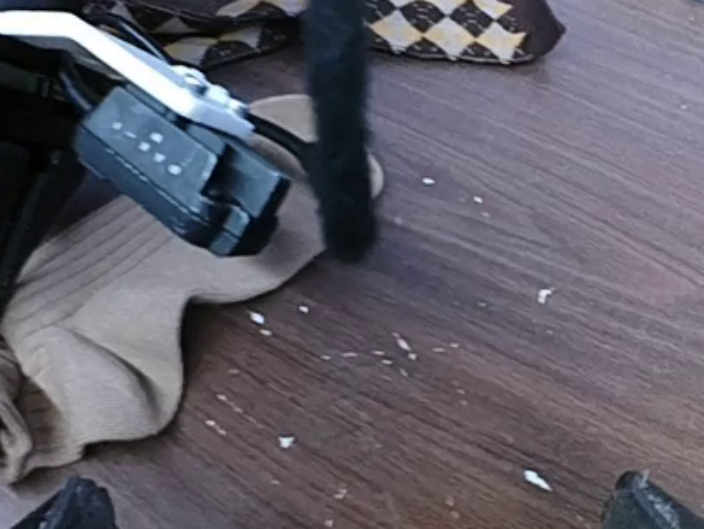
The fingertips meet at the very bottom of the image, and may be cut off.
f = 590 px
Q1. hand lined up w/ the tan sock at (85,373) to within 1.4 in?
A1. no

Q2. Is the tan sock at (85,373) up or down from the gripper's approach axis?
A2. down

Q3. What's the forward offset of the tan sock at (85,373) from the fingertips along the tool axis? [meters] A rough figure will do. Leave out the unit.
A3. 0.07

